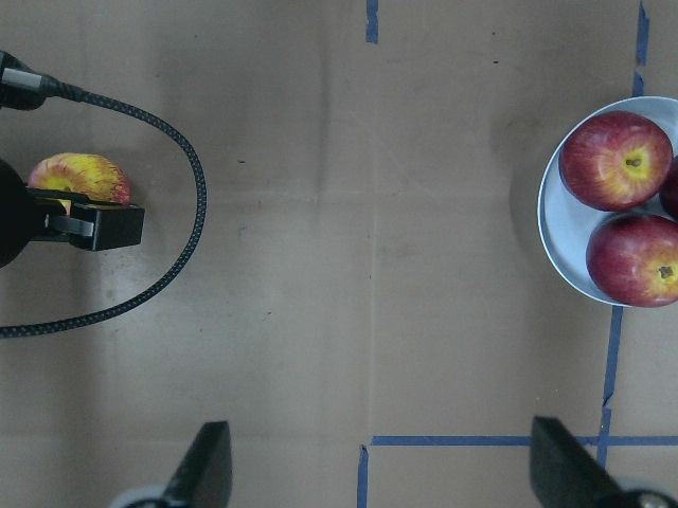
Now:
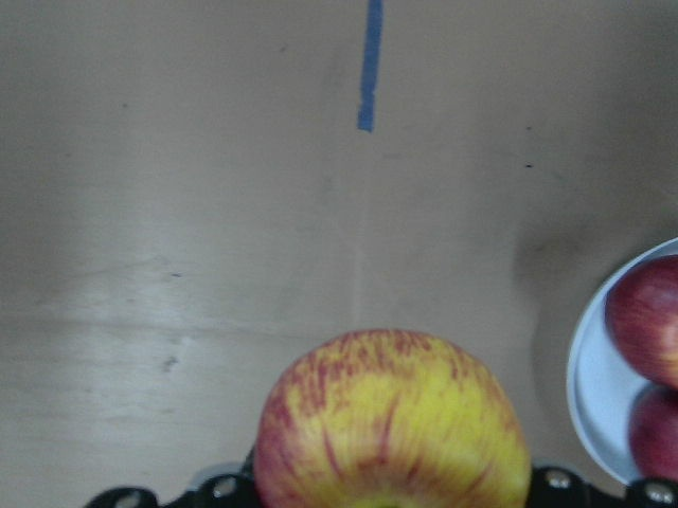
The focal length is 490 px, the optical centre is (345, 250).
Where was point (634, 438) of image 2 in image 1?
[590, 259]
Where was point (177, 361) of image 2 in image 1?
[247, 227]
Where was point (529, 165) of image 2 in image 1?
[495, 61]
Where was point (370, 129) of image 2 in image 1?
[375, 41]
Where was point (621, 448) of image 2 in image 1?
[585, 275]
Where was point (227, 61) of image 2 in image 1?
out of view
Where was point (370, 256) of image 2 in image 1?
[383, 138]
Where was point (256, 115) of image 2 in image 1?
[293, 38]
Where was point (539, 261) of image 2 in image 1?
[509, 134]
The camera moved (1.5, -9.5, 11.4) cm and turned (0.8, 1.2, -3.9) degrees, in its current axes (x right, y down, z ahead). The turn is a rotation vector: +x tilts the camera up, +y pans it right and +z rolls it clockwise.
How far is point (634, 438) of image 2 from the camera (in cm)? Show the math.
Same point in image 1: (590, 259)
Lens distortion: small
Corrected for the turn = (590, 259) rotated by (-0.8, -1.2, 3.9) degrees = (576, 282)
Disparity in y = 282 - 438 = -156 px
Pixels from centre = 282 - 250 = 32 px
Depth = (focal length * move down - pixels from centre * move ahead) / disparity = (490 * (-9.5) - 32 * 11.4) / (-156) = (-4655 - 364.8) / (-156) = -5019.8 / (-156) = 32.2 cm
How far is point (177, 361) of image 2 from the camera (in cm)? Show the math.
Same point in image 1: (247, 227)
Lens distortion: small
Corrected for the turn = (247, 227) rotated by (-0.8, -1.2, 3.9) degrees = (238, 227)
Disparity in y = 227 - 361 = -134 px
Pixels from centre = 227 - 250 = -23 px
Depth = (focal length * move down - pixels from centre * move ahead) / disparity = (490 * (-9.5) - (-23) * 11.4) / (-134) = (-4655 - (-262.2)) / (-134) = -4392.8 / (-134) = 32.8 cm
